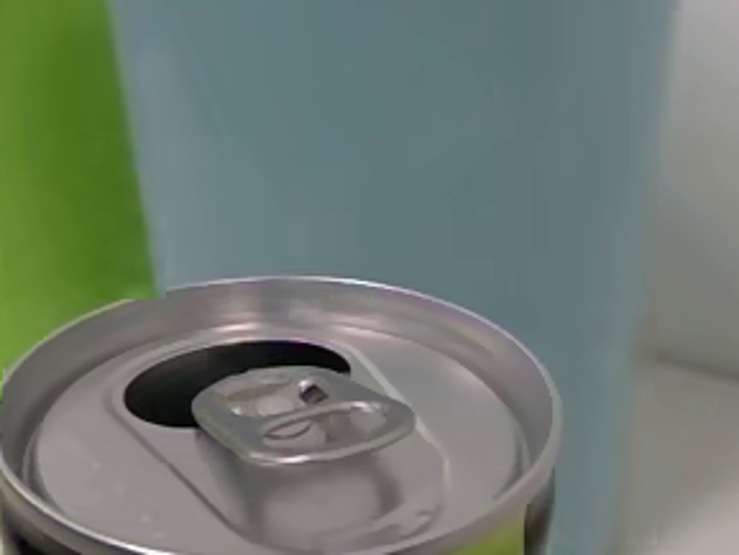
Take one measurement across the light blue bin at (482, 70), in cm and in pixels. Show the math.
Actual size ~ 13.6 cm
Edge pixels: (151, 235), (654, 205)
Apparent size = sqrt((654 - 151)**2 + (235 - 205)**2) = 504 px
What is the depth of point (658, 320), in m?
0.428
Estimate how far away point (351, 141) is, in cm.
22.6
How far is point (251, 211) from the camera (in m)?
0.243
